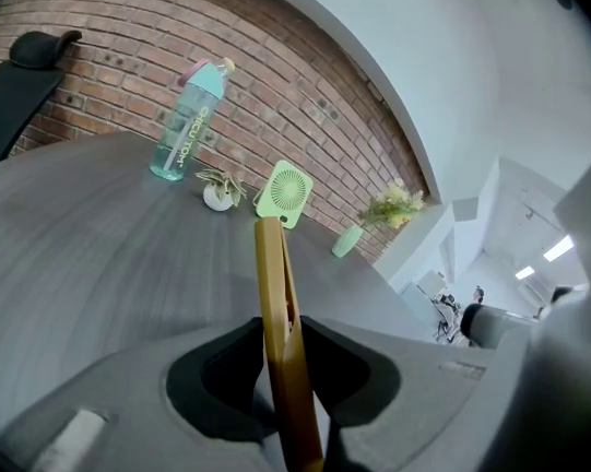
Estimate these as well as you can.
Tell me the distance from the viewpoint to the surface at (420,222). about 114 cm
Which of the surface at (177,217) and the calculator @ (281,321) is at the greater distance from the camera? the surface at (177,217)
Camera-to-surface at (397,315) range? about 46 cm
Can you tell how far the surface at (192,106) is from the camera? about 23 cm
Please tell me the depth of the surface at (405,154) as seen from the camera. about 84 cm
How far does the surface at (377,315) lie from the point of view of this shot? about 37 cm
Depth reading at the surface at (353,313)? about 31 cm
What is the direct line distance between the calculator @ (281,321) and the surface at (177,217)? about 23 cm
